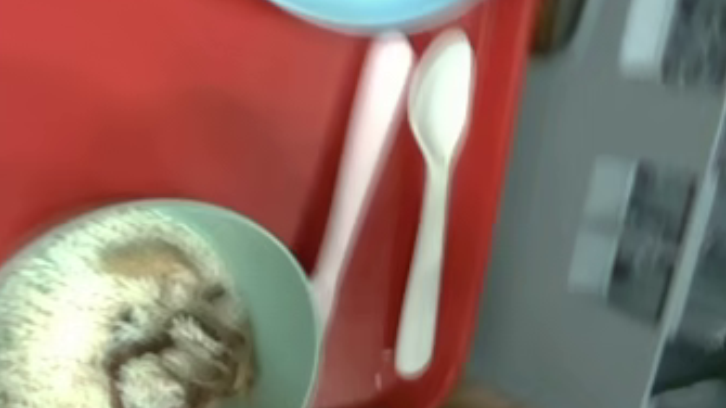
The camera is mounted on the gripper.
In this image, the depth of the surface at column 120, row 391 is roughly 10 inches.
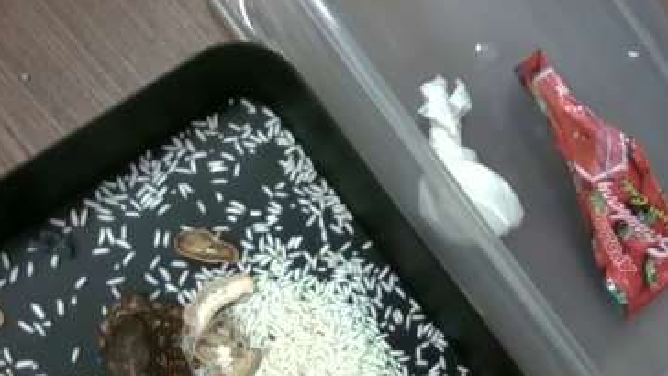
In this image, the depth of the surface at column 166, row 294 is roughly 10 inches.
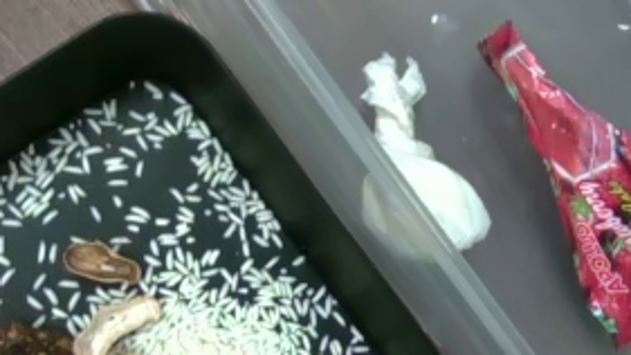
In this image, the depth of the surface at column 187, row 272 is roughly 10 inches.
